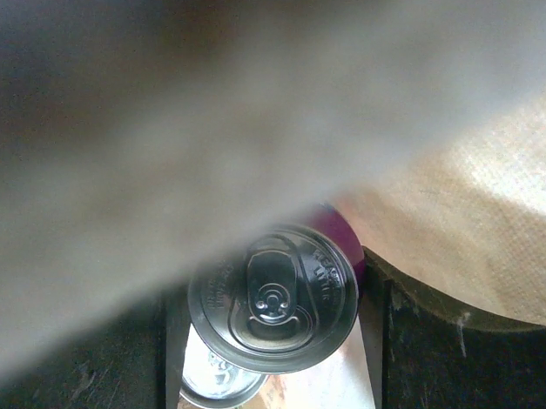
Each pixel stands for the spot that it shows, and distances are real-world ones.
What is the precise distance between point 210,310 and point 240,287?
1.3 centimetres

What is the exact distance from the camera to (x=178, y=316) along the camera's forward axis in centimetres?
10.8

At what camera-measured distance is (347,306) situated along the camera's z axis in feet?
0.359

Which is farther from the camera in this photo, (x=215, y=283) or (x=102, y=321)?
(x=215, y=283)

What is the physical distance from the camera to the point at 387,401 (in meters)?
0.095

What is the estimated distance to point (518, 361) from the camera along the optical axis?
4.7cm

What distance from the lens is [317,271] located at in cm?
10.6

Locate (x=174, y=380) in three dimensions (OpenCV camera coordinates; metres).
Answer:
(-0.030, 0.055, 0.105)

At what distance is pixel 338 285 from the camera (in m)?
0.107

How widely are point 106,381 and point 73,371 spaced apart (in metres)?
0.011

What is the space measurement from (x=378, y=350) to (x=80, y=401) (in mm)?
80

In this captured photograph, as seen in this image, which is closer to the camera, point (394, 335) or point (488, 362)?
point (488, 362)

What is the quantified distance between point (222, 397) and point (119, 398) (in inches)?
4.78

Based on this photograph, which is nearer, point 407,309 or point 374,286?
point 407,309

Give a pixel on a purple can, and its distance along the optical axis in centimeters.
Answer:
(273, 298), 10.7 centimeters

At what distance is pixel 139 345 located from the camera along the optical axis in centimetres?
7.9

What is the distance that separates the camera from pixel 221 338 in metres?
0.114

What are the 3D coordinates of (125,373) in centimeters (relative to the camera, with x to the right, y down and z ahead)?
(-3.1, 3.6, 7.2)
